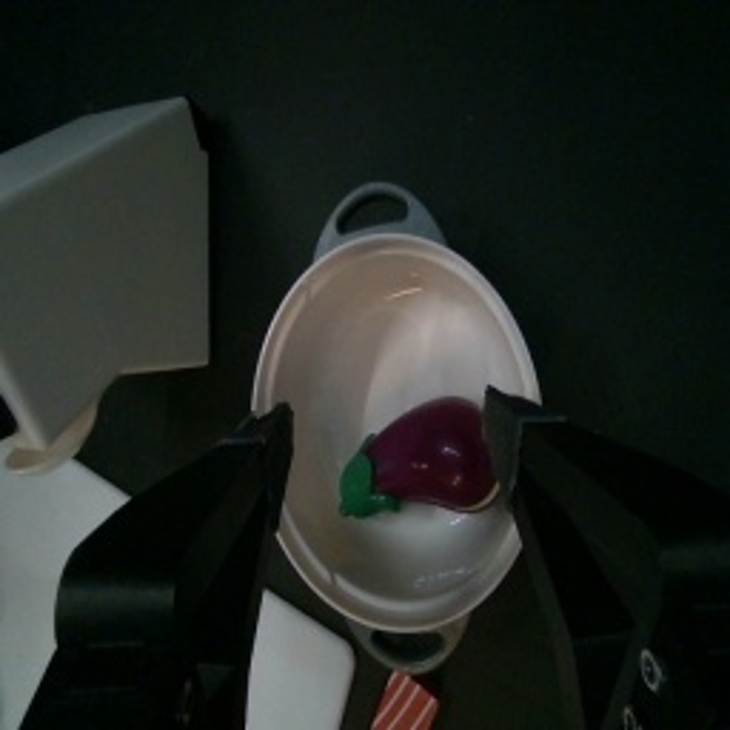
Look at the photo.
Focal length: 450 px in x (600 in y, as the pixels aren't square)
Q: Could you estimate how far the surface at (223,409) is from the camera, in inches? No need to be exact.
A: 10 inches.
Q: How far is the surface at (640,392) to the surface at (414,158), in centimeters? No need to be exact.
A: 13 centimeters.
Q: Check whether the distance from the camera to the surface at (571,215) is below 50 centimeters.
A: Yes.
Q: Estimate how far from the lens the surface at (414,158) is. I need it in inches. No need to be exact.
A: 9 inches.
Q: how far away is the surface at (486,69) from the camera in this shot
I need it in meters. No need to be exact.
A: 0.21 meters.
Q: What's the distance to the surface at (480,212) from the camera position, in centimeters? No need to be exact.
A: 22 centimeters.
